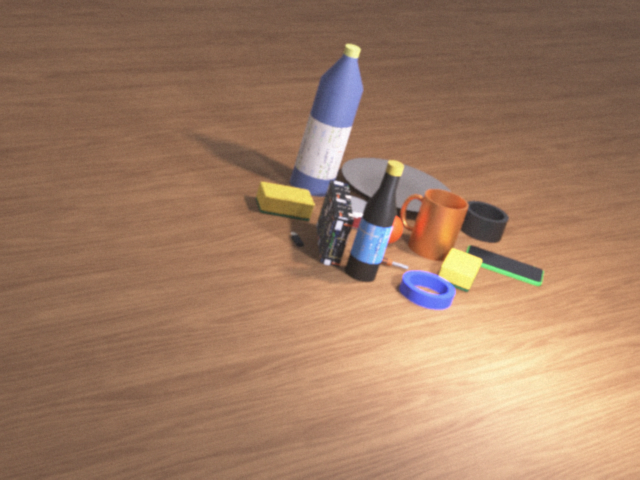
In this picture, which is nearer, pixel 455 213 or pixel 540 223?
pixel 455 213

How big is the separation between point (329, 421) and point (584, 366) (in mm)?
637

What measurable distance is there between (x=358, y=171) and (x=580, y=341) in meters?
0.672

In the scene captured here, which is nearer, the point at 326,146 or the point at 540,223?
the point at 326,146

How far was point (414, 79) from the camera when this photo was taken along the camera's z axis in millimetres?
4292

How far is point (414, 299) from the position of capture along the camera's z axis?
3.118 metres

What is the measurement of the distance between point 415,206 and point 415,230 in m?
0.213

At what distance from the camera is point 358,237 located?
10.229 ft

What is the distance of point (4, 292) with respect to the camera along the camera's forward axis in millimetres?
2728

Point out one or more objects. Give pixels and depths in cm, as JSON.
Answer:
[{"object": "bottle", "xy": [375, 227], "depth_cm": 309.3}, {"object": "box", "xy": [334, 223], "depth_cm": 312.6}]

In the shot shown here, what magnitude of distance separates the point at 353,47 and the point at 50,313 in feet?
3.119

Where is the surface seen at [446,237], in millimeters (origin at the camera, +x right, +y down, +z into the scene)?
(246, -5, 3299)

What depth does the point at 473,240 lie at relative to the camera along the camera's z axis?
11.364 feet

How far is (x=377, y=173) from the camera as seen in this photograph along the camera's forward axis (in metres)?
3.625

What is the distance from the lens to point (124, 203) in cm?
315.4

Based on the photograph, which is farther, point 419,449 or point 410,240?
point 410,240

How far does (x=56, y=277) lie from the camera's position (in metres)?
2.823

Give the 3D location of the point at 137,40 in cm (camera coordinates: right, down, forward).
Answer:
(-42.7, -46.7, 397.3)
